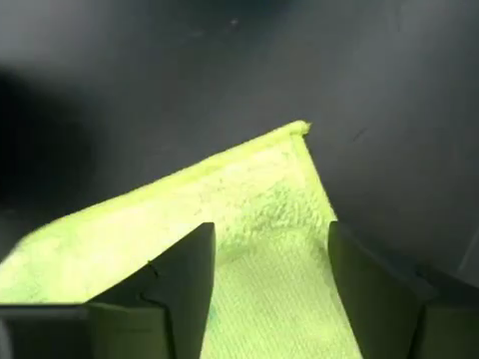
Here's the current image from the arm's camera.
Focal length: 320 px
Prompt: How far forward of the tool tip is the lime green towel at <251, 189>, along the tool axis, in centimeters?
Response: 2.2

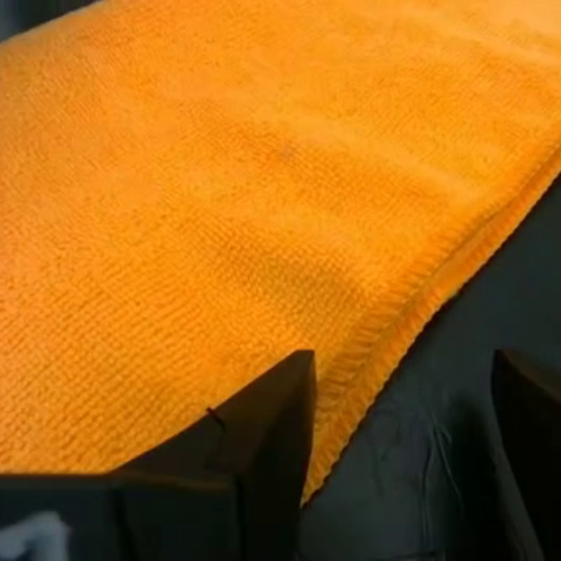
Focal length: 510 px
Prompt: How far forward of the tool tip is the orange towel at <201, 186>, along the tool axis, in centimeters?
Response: 4.0

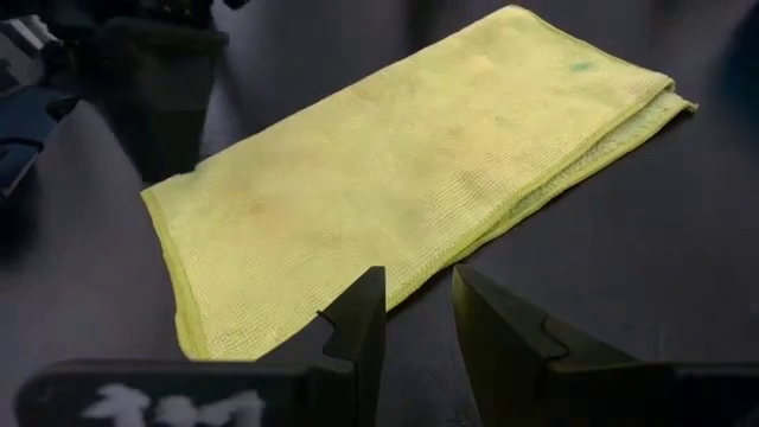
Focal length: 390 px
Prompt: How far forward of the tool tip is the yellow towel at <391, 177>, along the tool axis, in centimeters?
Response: 12.1

